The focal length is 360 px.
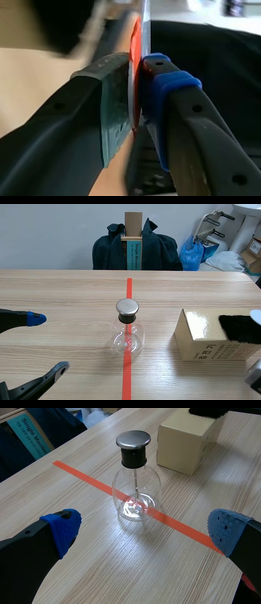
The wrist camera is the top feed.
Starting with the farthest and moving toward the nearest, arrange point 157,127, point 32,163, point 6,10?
point 6,10, point 157,127, point 32,163

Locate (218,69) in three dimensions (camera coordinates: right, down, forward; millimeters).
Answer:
(203, -67, 803)

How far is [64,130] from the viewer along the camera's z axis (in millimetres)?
85

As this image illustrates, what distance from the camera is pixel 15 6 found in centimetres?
13.1

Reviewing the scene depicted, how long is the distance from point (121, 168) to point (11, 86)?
39.2cm

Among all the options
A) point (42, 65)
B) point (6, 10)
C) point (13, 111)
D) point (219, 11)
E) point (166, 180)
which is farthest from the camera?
point (219, 11)

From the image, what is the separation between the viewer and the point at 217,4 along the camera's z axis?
2.273m

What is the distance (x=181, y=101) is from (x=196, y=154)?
0.074 feet

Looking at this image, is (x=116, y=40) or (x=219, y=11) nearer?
(x=116, y=40)

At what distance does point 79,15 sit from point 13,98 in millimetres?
180

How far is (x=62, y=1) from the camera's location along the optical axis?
133mm

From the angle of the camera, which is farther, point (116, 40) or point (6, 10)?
point (116, 40)

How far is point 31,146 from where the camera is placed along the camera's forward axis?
7.7 centimetres

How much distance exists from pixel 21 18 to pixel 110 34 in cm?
46.7

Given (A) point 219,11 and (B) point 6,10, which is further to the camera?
(A) point 219,11

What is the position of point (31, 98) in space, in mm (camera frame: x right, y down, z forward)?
(-89, -1, 333)

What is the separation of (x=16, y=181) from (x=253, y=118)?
2.562 feet

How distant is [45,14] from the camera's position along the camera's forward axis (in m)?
0.130

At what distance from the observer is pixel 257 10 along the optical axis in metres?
2.419

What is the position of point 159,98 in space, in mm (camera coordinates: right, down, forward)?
(8, 0, 102)

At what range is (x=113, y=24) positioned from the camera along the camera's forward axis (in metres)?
0.612

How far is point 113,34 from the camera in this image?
0.599m

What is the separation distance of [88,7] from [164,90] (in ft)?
0.228
